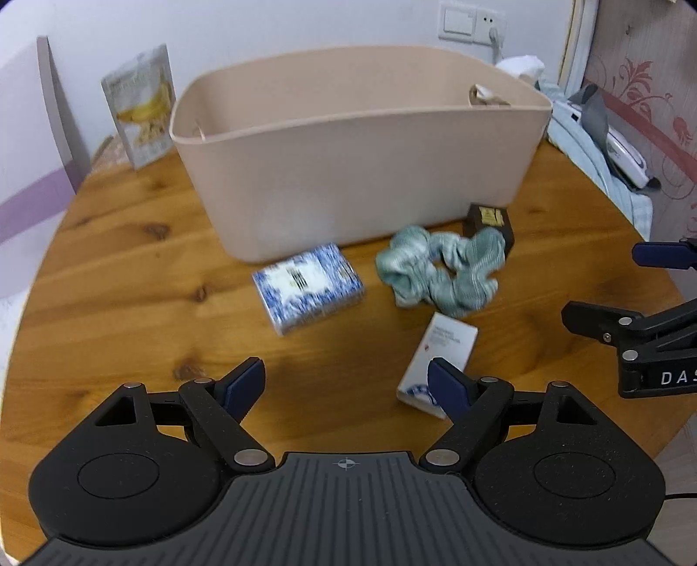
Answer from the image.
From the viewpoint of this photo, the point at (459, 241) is 221 millimeters away.
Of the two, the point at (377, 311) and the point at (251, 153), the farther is the point at (377, 311).
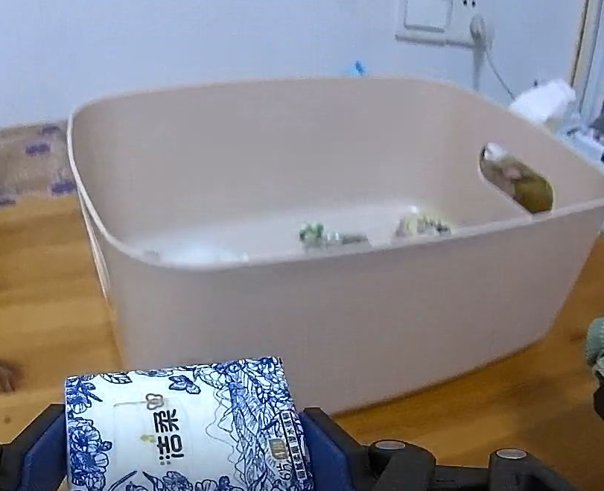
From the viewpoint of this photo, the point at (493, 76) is 816 millimeters away.
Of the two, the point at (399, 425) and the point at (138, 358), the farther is the point at (399, 425).
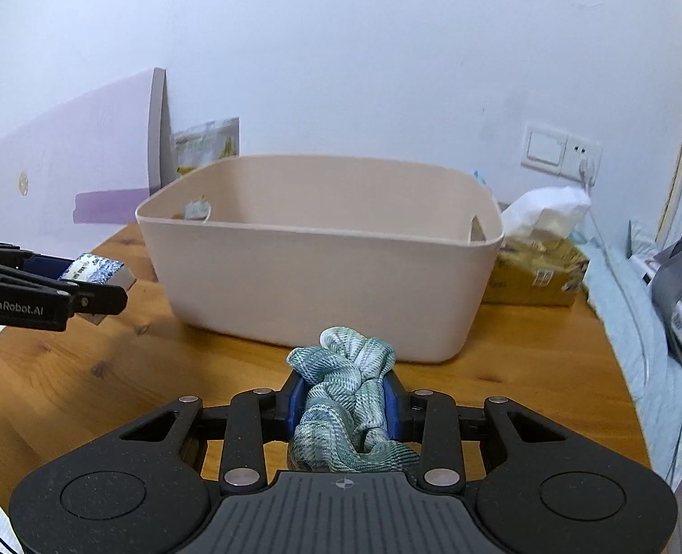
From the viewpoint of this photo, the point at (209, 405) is 228 millimeters away.
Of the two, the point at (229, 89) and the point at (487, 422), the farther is the point at (229, 89).
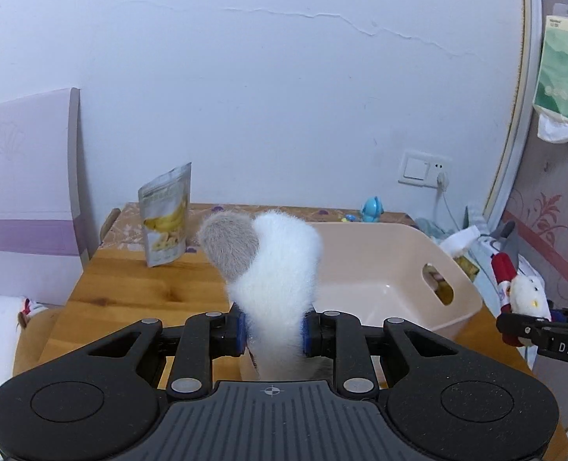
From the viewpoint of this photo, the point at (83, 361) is 59 millimeters away.
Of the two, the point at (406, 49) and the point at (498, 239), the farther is the point at (498, 239).
